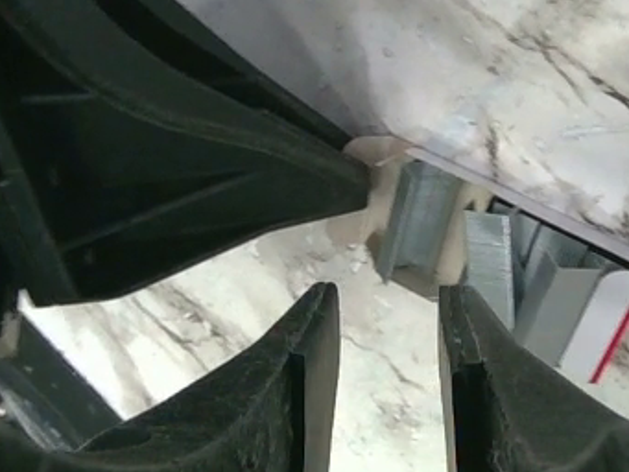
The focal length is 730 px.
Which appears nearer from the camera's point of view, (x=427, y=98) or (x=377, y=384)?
(x=427, y=98)

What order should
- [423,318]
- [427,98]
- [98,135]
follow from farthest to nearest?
[423,318] > [427,98] > [98,135]

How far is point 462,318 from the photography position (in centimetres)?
11.7

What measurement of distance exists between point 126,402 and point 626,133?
26.4cm

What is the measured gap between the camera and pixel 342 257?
0.23 meters

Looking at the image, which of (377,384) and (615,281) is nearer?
(615,281)

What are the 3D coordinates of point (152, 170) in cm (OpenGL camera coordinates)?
(-3.6, 1.5, -17.0)

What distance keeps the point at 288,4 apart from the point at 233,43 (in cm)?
2.5

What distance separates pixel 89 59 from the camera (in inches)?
5.20

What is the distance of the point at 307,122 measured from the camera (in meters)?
0.19

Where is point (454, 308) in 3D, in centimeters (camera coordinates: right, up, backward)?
(2.4, -1.2, -12.3)

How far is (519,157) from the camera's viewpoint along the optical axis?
178 mm

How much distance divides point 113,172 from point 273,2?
0.227 feet

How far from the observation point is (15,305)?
173 mm

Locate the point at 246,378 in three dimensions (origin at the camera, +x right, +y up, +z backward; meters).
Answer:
(-0.008, -0.018, -0.097)

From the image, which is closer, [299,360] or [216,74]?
[299,360]

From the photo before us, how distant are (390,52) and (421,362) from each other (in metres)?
0.10

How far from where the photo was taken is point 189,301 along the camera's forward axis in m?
0.29

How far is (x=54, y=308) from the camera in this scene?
0.35 meters

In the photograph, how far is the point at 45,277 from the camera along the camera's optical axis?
17.2 cm

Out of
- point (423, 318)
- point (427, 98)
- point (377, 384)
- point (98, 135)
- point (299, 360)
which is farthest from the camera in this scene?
point (377, 384)

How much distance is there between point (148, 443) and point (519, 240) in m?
0.12

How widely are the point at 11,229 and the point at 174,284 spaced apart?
132 mm
